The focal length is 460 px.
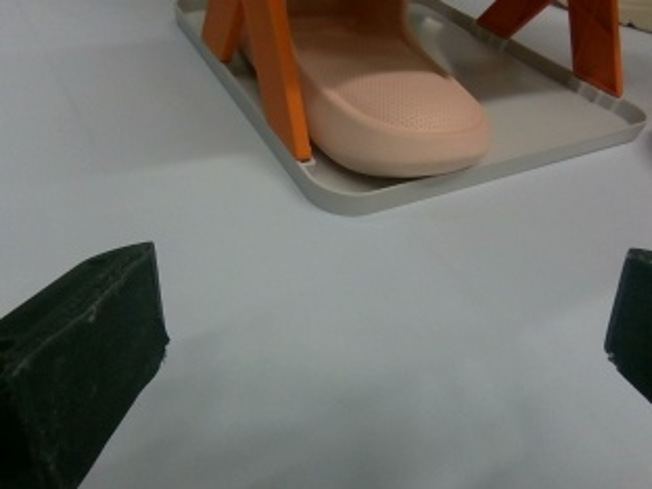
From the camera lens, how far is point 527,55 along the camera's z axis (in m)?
0.346

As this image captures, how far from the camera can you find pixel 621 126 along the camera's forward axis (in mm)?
286

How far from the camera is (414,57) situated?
9.67 inches

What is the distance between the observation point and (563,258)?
196 millimetres

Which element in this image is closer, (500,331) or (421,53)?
(500,331)

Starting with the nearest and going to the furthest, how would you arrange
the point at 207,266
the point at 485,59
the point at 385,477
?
the point at 385,477
the point at 207,266
the point at 485,59

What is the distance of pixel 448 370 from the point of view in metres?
0.150

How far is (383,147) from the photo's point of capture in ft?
0.633

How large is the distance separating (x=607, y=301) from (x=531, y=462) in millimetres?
84

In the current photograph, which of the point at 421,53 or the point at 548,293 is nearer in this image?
the point at 548,293

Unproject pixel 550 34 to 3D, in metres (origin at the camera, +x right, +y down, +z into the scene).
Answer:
(0.212, -0.198, 0.418)

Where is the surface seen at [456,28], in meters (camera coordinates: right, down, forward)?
(0.113, -0.188, 0.389)

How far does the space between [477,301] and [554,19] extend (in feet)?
1.378

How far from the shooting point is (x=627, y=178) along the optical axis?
0.249 metres

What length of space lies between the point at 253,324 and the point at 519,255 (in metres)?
0.117

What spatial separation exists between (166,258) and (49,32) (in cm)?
22.7

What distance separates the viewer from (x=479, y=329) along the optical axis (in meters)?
0.164

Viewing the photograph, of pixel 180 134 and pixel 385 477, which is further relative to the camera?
pixel 180 134

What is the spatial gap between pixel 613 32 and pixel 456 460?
0.977 ft

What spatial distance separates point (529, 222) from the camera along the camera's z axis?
211 millimetres

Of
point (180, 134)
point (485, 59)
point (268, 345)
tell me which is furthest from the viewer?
point (485, 59)

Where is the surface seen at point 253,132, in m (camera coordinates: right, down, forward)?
(-0.038, -0.059, 0.242)

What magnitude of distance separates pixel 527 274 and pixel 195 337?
133 mm
